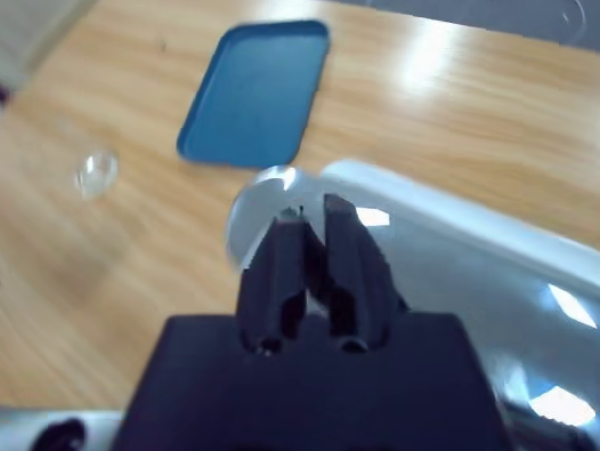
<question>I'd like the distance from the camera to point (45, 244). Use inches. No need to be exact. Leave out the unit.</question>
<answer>18</answer>
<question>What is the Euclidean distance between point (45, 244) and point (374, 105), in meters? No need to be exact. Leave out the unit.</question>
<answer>0.46</answer>
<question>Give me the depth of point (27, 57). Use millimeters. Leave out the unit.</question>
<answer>804</answer>
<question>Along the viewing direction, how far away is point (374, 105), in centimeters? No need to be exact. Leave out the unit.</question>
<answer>40</answer>
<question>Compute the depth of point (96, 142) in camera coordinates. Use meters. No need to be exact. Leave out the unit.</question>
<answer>0.50</answer>
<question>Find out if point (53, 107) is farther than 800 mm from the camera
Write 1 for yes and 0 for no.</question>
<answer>0</answer>
